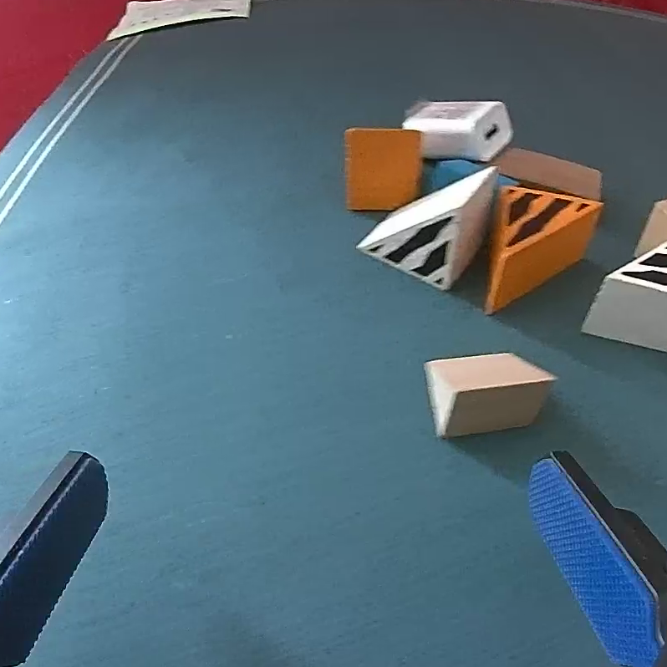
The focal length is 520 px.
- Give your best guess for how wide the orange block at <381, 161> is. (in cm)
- Roughly 3.1 cm.
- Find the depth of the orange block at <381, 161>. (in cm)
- The camera is 20.2 cm from the orange block at <381, 161>.
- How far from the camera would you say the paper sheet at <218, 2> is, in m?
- Looks like 0.466 m.
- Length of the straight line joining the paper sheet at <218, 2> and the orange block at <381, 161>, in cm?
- They're about 39.2 cm apart.
